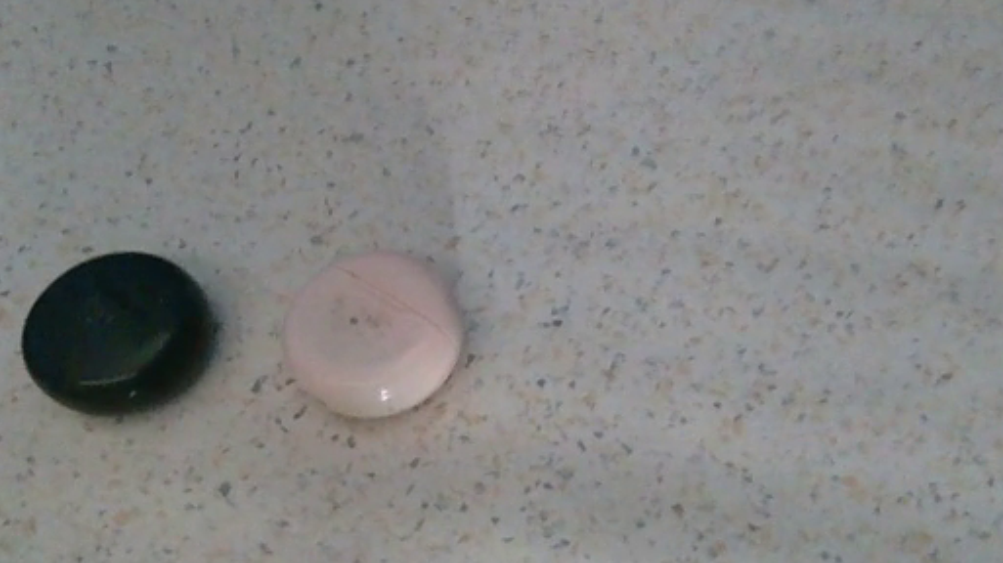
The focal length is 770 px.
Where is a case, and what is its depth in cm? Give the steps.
Location: (116, 331)
Endpoints: (22, 333), (212, 333)
Size in the image = 212 - 22 = 190 px
Physical size: about 4.9 cm
Distance from the camera = focal length * physical size / size in the image = 770 * 4.9 / 190 = 19.9 cm
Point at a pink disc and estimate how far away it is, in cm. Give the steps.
Location: (374, 335)
Endpoints: (294, 375), (450, 297)
Size in the image = sqrt((450 - 294)^2 + (375 - 297)^2) = 174 px
Physical size: about 4.6 cm
Distance from the camera = focal length * physical size / size in the image = 770 * 4.6 / 174 = 20.4 cm
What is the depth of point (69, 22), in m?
0.293
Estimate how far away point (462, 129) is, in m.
0.263
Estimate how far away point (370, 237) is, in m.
0.242
